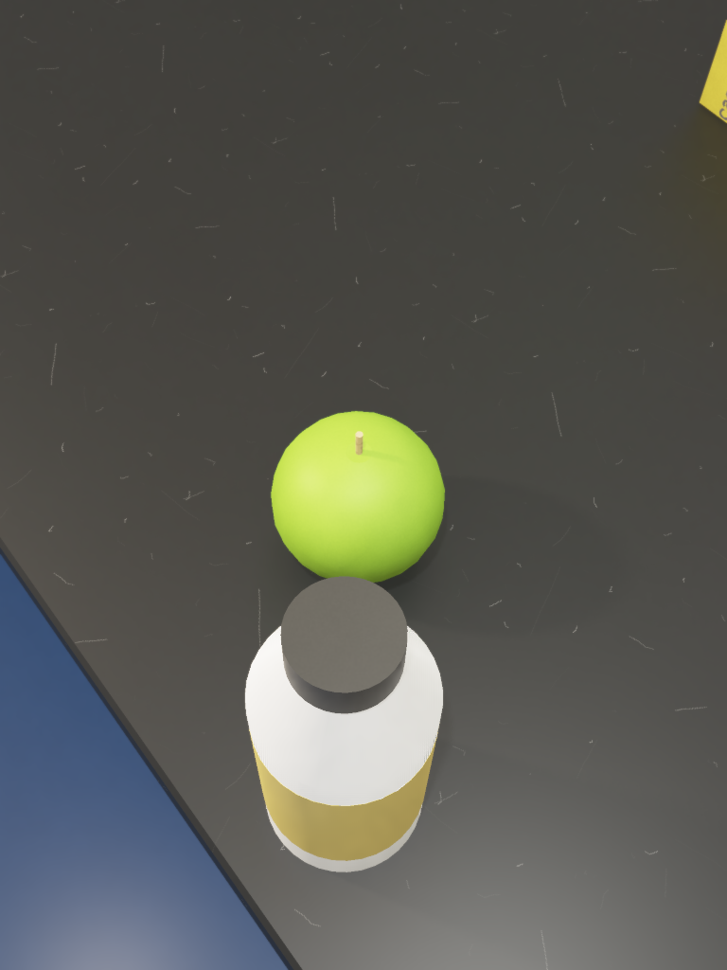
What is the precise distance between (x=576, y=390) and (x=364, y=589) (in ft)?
0.722

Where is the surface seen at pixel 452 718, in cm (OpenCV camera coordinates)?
(3.1, 8.1, 36.3)

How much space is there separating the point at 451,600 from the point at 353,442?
7.4 cm

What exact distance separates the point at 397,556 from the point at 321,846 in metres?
0.098

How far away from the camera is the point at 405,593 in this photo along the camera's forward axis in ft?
1.277

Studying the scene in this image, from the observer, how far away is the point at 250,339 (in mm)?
456

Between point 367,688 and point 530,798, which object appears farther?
point 530,798

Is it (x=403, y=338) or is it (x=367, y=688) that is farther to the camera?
(x=403, y=338)

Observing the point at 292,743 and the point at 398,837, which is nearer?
the point at 292,743

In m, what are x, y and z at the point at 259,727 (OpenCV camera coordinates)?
(-0.027, 0.062, 0.268)

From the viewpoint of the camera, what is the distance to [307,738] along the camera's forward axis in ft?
0.845

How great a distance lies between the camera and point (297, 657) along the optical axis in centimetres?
24.3

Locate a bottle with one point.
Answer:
[344,725]

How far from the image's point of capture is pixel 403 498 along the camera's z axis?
0.351 metres

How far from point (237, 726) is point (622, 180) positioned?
32.8cm

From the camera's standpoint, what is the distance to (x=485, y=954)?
1.055ft

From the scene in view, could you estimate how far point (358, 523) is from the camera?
0.348 metres

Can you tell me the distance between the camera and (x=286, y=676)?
258mm
